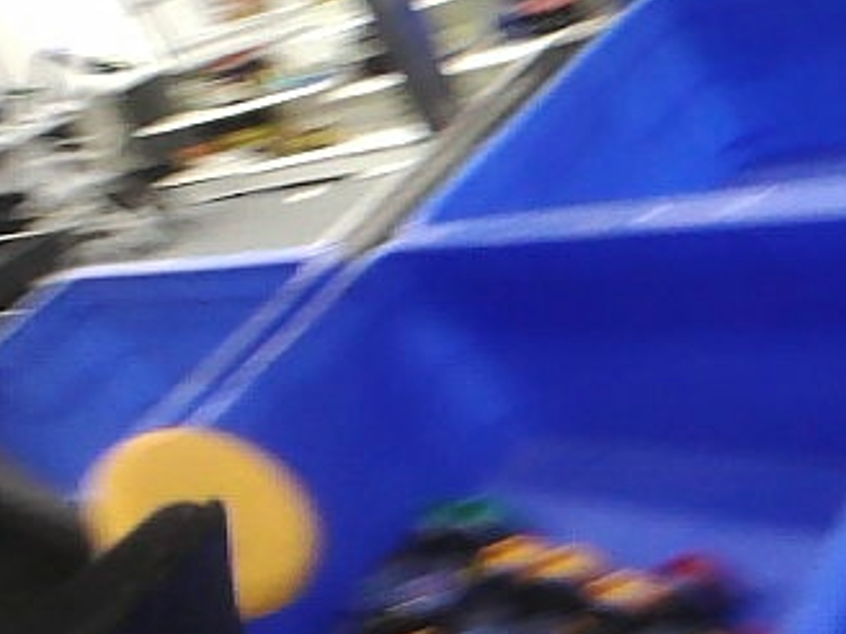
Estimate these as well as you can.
[request] Looking at the image, is the orange-yellow round-capped button seen at column 161, row 467 situated on the gripper's left or right?
[reply] left
[request] Determine if the end effector, advanced 0.07 m along its pointing direction, would still be short of the orange-yellow round-capped button seen at column 161, row 467. Yes or no?
[reply] yes
